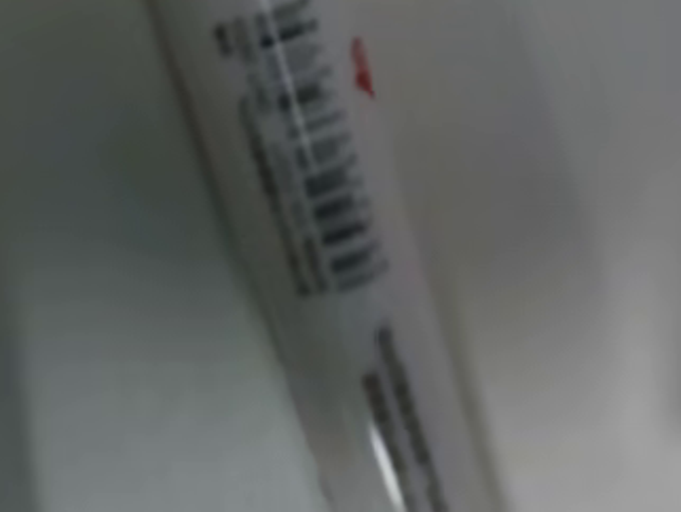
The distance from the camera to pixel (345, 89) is 103 millimeters.
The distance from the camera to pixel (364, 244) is 106 millimeters.
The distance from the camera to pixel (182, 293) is 122 millimeters.
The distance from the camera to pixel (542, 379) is 132 millimeters.
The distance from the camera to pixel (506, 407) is 132 millimeters.
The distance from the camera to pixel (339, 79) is 103 millimeters.
